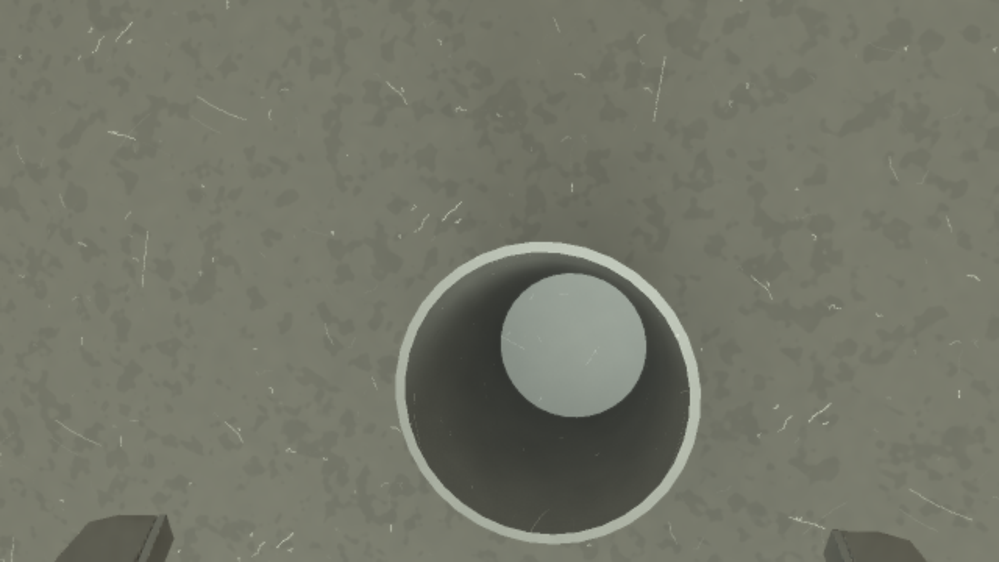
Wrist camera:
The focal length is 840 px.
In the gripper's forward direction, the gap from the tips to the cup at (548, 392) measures 180 millimeters.
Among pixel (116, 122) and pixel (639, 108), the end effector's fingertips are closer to pixel (639, 108).
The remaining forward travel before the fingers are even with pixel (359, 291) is 214 millimeters.
